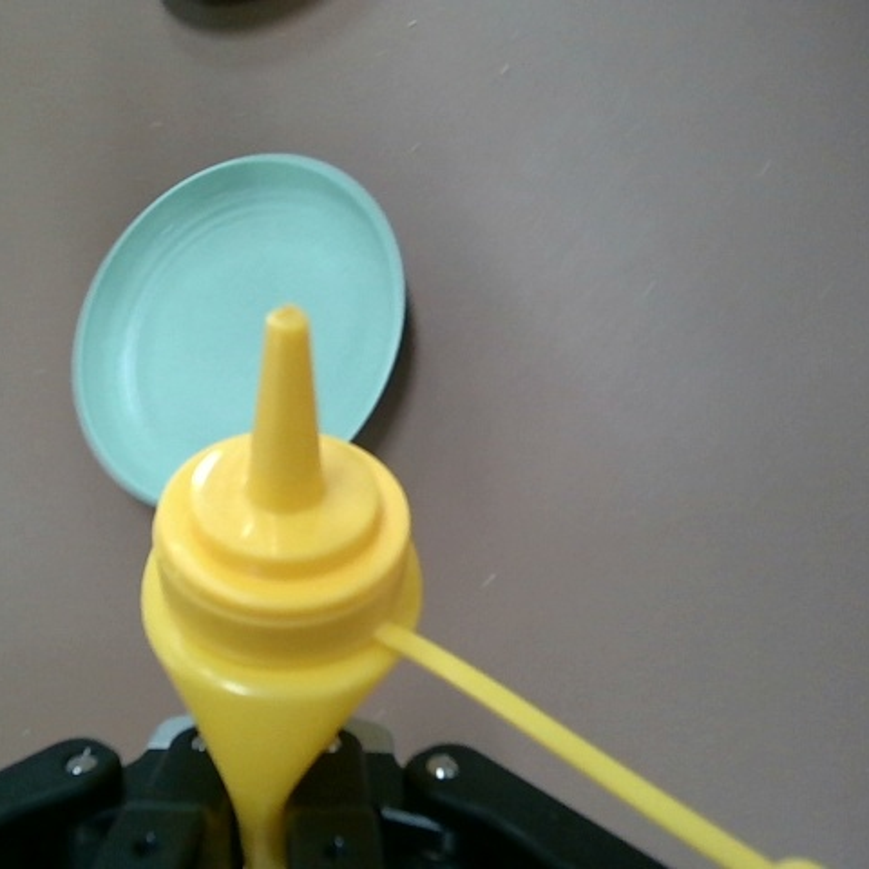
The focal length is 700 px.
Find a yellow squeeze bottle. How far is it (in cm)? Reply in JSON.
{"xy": [283, 560], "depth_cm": 9.5}
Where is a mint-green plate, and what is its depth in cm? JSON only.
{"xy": [259, 234], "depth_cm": 39.6}
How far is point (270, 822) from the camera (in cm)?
10.8
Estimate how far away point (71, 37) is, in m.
0.51
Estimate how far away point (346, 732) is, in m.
0.12
